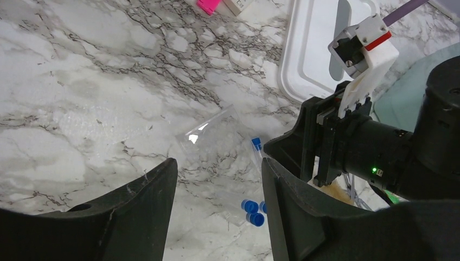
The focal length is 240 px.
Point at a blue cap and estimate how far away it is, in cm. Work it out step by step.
Position in the image: (249, 206)
Opposite edges: (241, 204), (258, 209)
Span in pixels = sqrt((258 - 241)**2 + (209 - 204)**2) = 18 px
Actual span ~ 1.7 cm
Distance from the camera = focal length * actual span / span in pixels = 240 * 1.7 / 18 = 22.7 cm
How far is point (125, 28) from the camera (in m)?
0.279
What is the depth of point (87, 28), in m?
0.261
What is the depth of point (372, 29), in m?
0.178
